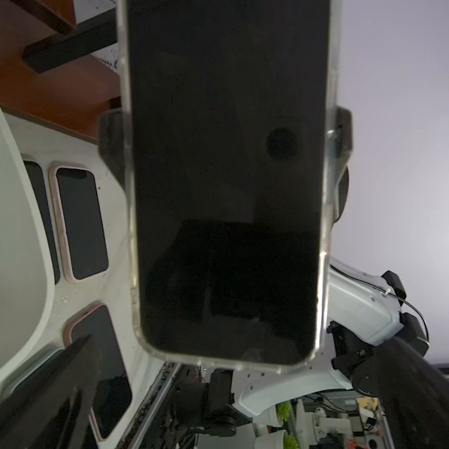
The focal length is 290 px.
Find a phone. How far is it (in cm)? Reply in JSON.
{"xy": [227, 15], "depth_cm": 9.3}
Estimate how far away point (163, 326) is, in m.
0.121
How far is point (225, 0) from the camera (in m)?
0.092
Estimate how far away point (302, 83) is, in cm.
9.3
